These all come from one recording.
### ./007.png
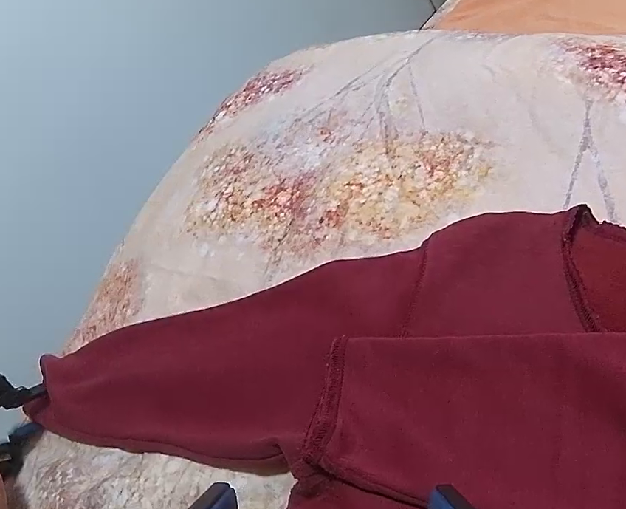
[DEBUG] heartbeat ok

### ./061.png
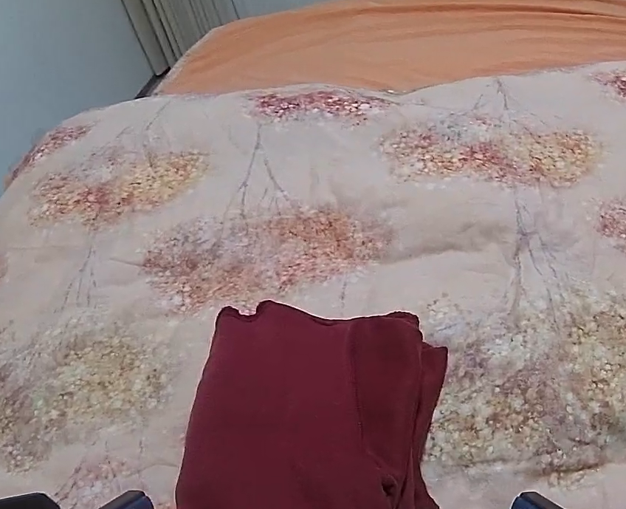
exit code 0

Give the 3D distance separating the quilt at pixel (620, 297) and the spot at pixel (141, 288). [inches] about 21.5 inches
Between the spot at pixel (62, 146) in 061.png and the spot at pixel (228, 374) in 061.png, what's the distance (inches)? about 24.0 inches
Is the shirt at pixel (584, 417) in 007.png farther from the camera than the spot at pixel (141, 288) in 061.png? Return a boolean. false
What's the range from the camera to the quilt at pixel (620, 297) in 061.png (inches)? about 19.3 inches
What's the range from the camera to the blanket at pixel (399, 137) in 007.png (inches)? about 18.3 inches
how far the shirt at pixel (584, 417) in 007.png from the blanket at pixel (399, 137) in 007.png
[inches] about 11.4 inches
